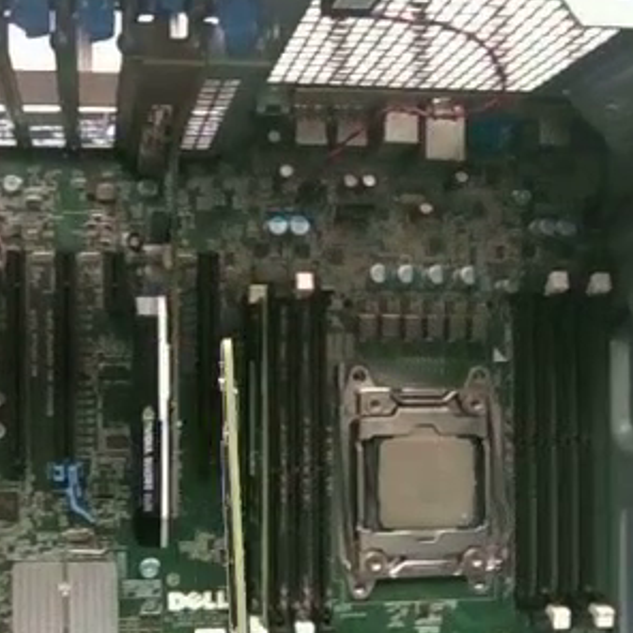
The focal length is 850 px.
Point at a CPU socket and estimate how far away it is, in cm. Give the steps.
Pixel: (424, 480)
Endpoints: (422, 388), (427, 576)
Span in pixels = sqrt((427 - 422)^2 + (576 - 388)^2) = 188 px
Physical span ≈ 8.3 cm
Depth = focal length * physical span / span in pixels = 850 * 8.3 / 188 = 37.5 cm
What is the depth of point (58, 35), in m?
0.254
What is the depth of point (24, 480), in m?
0.361
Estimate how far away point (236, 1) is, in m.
0.248
